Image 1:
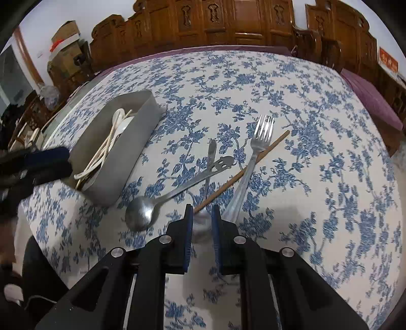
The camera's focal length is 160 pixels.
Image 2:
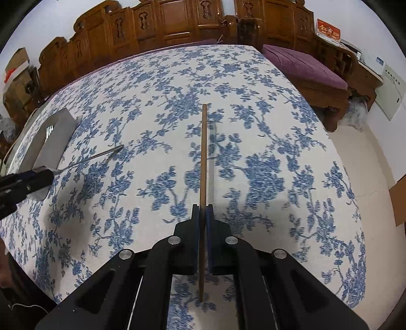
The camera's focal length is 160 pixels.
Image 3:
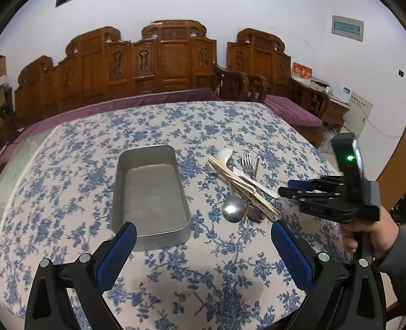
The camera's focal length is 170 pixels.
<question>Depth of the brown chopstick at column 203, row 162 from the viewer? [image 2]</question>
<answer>15.1 centimetres</answer>
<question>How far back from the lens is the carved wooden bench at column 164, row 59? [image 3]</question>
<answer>111.8 centimetres</answer>
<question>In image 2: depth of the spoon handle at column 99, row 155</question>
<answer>21.0 centimetres</answer>
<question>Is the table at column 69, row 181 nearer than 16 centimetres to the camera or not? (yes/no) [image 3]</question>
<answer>no</answer>
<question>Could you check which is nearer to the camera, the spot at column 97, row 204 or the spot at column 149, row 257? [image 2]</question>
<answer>the spot at column 149, row 257</answer>
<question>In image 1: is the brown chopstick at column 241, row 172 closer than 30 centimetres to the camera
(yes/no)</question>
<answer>yes</answer>
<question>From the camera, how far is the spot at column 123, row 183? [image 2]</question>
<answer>18.0 centimetres</answer>
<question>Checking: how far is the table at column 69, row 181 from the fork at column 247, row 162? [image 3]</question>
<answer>47.2 centimetres</answer>
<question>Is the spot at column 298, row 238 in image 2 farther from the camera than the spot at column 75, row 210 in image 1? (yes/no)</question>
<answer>no</answer>
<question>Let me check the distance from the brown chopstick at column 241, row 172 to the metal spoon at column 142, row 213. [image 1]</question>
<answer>13.6 centimetres</answer>
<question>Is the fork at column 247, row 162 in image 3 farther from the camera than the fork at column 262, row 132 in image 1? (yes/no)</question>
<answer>yes</answer>
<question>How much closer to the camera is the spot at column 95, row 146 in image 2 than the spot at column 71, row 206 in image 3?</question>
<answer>4.9 centimetres</answer>
